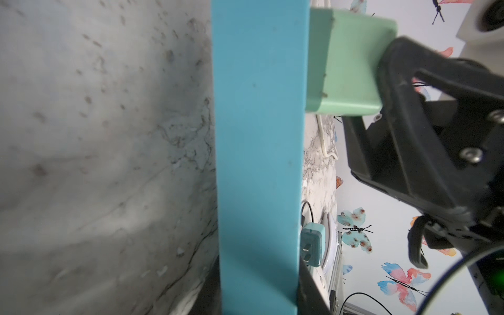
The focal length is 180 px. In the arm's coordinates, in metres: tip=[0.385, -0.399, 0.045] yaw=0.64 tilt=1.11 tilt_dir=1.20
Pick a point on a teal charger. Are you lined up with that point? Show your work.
Teal charger: at (314, 230)
Where the gripper would land if lowered vertically: (217, 248)
Gap right in the image ≈ 0.174 m
Gap up in the image ≈ -0.038 m (measured in the arm's xy plane; from this camera angle, the point appears above the landing spot)
Image right, in the arm's axes = (cos(yaw), sin(yaw)) = (cos(0.64), sin(0.64)) = (0.802, 0.597)
Image up, in the arm's axes = (-sin(yaw), cos(yaw)) = (-0.597, 0.802)
Move = gap right * image right + gap up * image up = 0.174 * (0.802, 0.597) + (-0.038) * (-0.597, 0.802) = (0.162, 0.073) m
Target = tip + move = (0.385, -0.399) + (0.162, 0.073) = (0.547, -0.326) m
Length of the move = sqrt(0.162^2 + 0.073^2) = 0.178 m
Lined up (within 0.02 m)? 0.178 >= 0.02, so no
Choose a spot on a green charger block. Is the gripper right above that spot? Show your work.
Green charger block: at (350, 38)
Where the gripper would land if lowered vertically: (217, 248)
Gap right in the image ≈ -0.005 m (measured in the arm's xy plane; from this camera angle, the point appears right of the landing spot)
Gap up in the image ≈ 0.094 m
Image right, in the arm's axes = (cos(yaw), sin(yaw)) = (cos(0.64), sin(0.64)) = (0.802, 0.597)
Image up, in the arm's axes = (-sin(yaw), cos(yaw)) = (-0.597, 0.802)
Move = gap right * image right + gap up * image up = -0.005 * (0.802, 0.597) + 0.094 * (-0.597, 0.802) = (-0.060, 0.072) m
Target = tip + move = (0.385, -0.399) + (-0.060, 0.072) = (0.325, -0.327) m
Length of the move = sqrt((-0.060)^2 + 0.072^2) = 0.094 m
Lined up (within 0.02 m)? 0.094 >= 0.02, so no
